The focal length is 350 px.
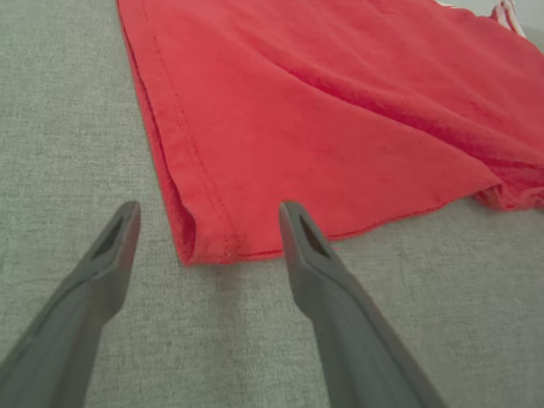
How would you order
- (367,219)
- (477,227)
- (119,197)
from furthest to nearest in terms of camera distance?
(477,227), (367,219), (119,197)

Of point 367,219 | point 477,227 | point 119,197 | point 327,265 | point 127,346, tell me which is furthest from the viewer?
point 477,227

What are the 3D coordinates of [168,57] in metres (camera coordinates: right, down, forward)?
(-0.058, -0.083, 0.184)

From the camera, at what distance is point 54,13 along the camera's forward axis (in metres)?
0.182

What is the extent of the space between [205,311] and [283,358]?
0.033 m

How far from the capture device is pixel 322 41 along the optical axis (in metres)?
0.232

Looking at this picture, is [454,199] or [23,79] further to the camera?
[454,199]

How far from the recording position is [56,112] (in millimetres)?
145

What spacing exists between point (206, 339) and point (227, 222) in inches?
1.73

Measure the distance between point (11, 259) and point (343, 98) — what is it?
0.595 ft

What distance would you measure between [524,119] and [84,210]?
28.6 cm

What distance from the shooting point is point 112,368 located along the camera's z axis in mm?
111

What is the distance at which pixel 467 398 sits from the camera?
0.510 ft

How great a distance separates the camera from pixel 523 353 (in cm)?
17.5

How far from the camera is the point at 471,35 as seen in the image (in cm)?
32.1

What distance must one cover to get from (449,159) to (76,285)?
189 millimetres

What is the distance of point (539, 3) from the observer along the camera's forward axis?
0.686 meters

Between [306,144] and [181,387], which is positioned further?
[306,144]

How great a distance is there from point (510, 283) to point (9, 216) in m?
0.229

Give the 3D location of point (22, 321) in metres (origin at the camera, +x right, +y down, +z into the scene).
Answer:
(-0.084, 0.041, 0.106)

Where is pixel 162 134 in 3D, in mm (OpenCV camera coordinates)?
(-50, -32, 152)

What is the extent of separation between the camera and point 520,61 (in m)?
0.306

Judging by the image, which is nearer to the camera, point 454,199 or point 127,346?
point 127,346
